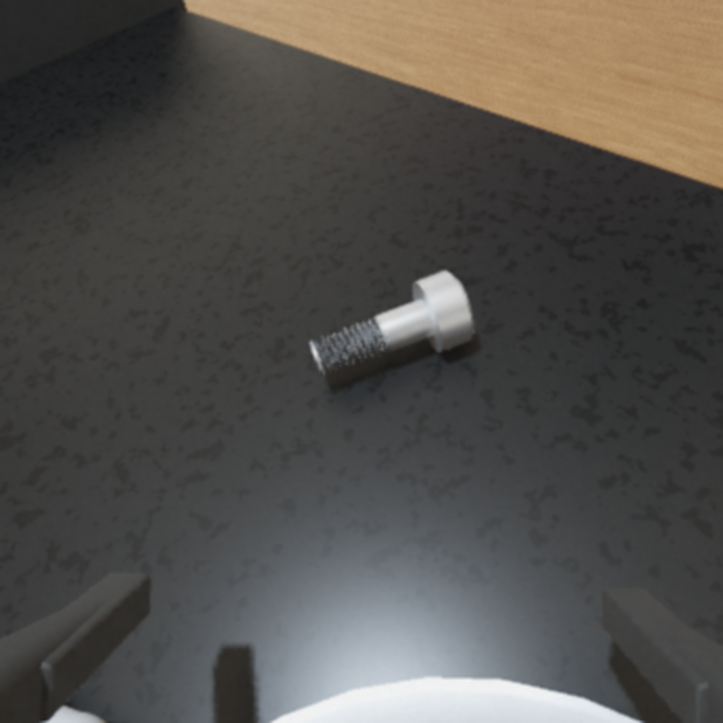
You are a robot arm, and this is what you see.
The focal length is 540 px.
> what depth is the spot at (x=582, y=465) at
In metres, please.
Close to 0.186 metres.
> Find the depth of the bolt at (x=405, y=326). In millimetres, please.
Maybe 213 millimetres.
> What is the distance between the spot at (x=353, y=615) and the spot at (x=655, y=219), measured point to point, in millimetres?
224 millimetres or so.
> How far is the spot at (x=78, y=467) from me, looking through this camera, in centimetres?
Somewhere near 22.3 centimetres.
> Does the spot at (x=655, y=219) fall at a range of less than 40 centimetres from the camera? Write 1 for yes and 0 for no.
1
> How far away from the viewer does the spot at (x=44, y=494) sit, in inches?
It's roughly 8.6 inches from the lens.
